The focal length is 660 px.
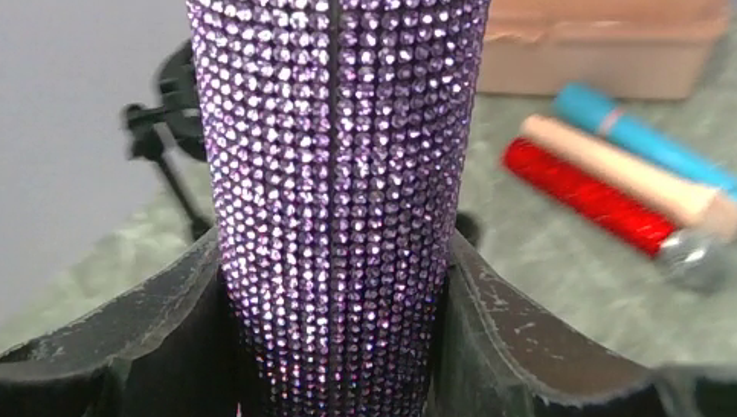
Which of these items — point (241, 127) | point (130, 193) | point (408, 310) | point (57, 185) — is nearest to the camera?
point (241, 127)

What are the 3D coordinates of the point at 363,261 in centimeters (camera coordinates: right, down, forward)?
(-0.1, 0.7, 9.4)

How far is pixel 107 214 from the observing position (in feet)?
2.41

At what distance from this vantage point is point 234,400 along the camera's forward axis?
0.12 metres

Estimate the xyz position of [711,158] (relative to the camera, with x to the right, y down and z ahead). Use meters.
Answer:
(0.356, -0.053, 0.676)

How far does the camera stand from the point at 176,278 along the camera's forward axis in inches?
4.10

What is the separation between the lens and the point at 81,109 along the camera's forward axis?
25.88 inches

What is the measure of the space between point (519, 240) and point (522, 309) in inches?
22.55

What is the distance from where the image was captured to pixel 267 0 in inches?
2.83

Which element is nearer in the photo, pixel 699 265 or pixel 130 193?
pixel 699 265

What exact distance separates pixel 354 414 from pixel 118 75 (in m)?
0.64

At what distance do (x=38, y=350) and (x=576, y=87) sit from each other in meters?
0.70

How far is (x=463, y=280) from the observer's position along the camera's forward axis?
0.345 ft

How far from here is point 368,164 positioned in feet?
0.28

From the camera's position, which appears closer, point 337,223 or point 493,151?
point 337,223

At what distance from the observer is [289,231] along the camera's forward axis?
0.297 ft

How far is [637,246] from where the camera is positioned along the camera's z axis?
61.0cm

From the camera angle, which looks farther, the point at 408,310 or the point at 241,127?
the point at 408,310

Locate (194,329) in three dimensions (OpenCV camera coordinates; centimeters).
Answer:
(-2.4, 1.6, 9.2)

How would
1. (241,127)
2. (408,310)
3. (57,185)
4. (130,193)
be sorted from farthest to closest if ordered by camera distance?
1. (130,193)
2. (57,185)
3. (408,310)
4. (241,127)

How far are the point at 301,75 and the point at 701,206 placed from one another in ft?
1.97

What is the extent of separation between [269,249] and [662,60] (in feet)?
2.27

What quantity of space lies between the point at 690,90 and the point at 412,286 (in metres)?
0.72
